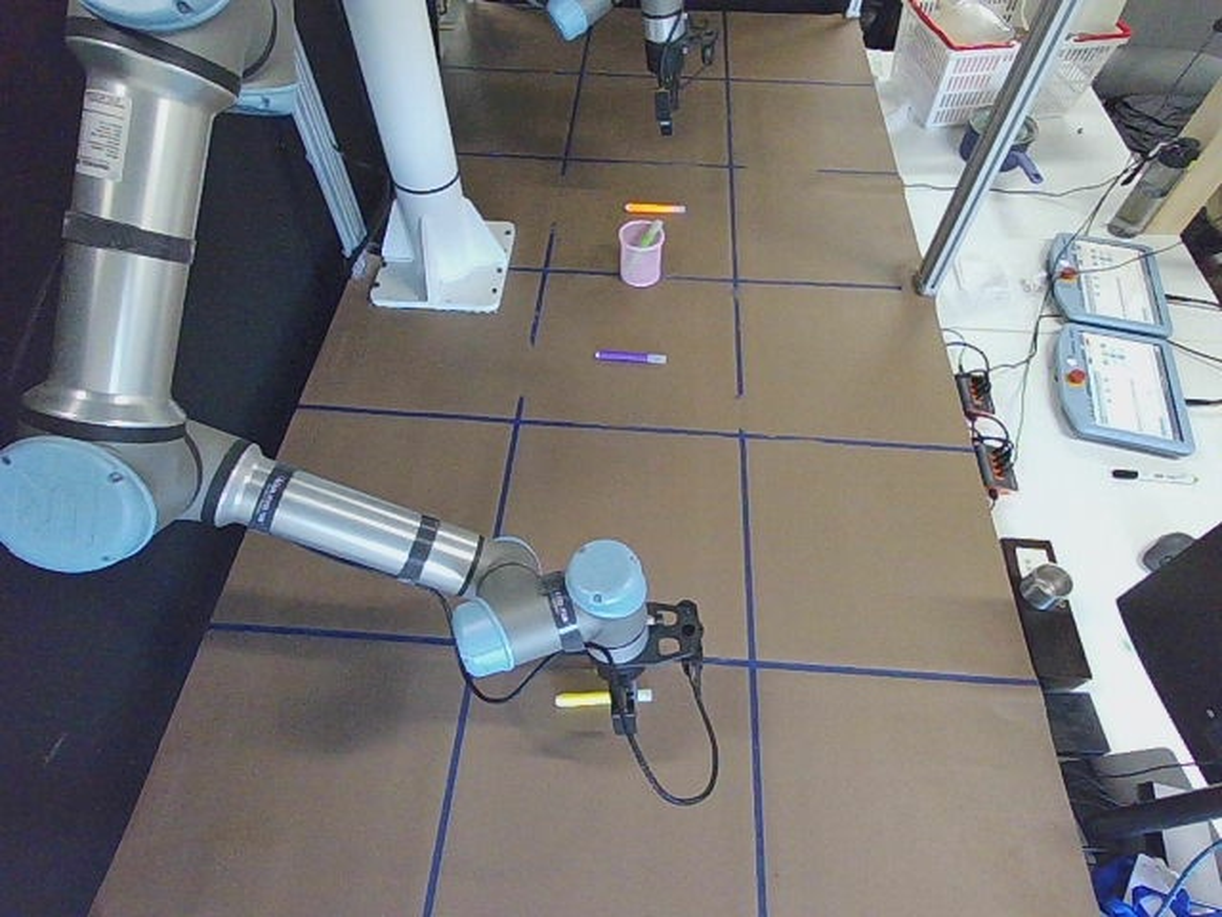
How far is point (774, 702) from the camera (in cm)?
97.7
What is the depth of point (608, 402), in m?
1.276
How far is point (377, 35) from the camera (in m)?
1.053
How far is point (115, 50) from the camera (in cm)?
50.7
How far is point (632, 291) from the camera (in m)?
1.448
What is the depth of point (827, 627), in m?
1.038
